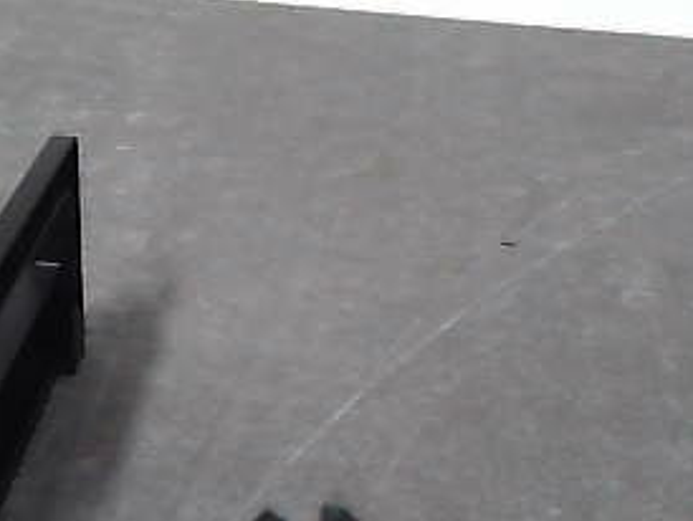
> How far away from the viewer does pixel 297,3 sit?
Roughly 719 mm.
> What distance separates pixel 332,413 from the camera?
Roughly 359 mm.
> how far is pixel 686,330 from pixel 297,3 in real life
Roughly 382 mm.
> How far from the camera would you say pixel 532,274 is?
Roughly 451 mm.
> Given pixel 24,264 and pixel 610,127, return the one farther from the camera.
Pixel 610,127.
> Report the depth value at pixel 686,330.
Roughly 425 mm.
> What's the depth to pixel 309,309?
Roughly 412 mm.
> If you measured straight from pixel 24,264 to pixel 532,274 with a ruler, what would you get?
Roughly 221 mm.
